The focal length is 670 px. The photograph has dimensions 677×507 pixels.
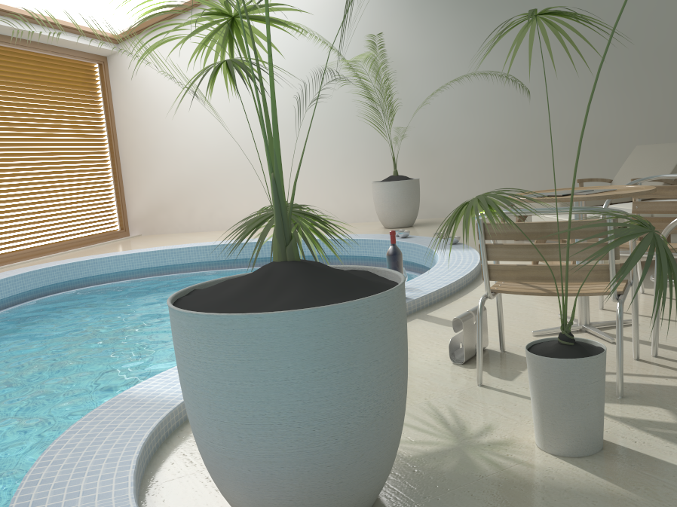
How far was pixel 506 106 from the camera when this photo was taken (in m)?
9.52

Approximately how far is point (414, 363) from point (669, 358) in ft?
3.66

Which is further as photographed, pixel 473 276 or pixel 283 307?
pixel 473 276

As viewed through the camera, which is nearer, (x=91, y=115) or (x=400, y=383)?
(x=400, y=383)

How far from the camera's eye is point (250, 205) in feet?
35.4

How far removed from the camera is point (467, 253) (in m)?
5.86

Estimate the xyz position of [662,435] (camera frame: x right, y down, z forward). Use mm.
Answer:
(1060, 597, 2198)

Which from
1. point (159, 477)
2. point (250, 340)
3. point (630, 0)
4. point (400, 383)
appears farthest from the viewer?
point (630, 0)

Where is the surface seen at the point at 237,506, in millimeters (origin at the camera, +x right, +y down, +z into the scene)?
(-269, 672, 1771)

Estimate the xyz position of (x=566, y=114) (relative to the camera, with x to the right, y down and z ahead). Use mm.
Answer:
(3171, -1930, 9336)

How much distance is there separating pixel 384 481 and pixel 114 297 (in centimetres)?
581

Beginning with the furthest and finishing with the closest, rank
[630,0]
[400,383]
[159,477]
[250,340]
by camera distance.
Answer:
1. [630,0]
2. [159,477]
3. [400,383]
4. [250,340]

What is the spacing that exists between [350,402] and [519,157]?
28.0 feet

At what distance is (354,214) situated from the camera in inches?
408

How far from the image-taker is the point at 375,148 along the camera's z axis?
10.1 metres

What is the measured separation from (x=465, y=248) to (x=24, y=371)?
3.80 m

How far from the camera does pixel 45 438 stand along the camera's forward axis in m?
3.31

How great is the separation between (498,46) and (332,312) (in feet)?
28.6

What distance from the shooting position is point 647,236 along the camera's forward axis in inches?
70.4

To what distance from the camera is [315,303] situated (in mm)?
1649

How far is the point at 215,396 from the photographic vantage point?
64.5 inches

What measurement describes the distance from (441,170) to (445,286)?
564cm
